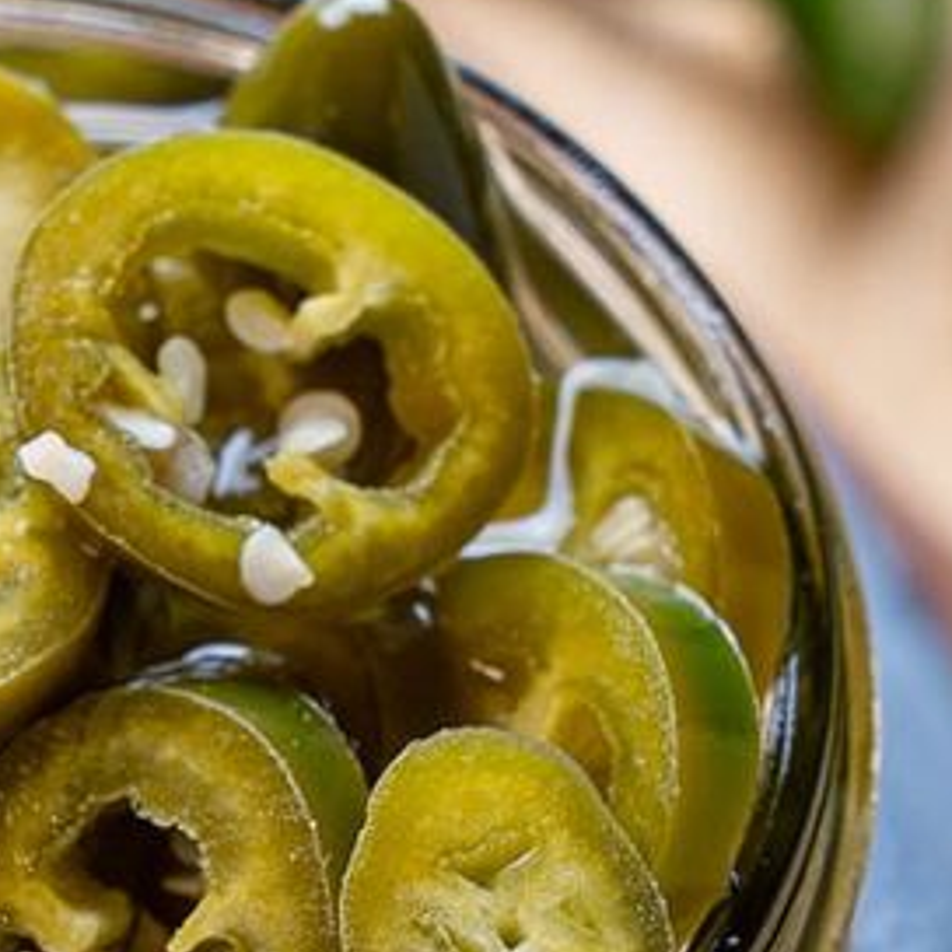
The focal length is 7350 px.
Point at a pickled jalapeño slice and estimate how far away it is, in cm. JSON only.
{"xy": [502, 929], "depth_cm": 34.6}
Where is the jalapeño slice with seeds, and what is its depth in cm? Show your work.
Position in the image: (267, 372)
Edge pixels: (26, 246), (502, 495)
Span in pixels = sqrt((502 - 26)^2 + (495 - 246)^2) = 537 px
Physical span: about 2.6 cm
Depth = focal length * physical span / span in pixels = 7350 * 2.6 / 537 = 35.6 cm
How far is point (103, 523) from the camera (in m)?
0.35
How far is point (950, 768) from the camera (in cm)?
47.5
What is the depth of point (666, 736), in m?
0.36
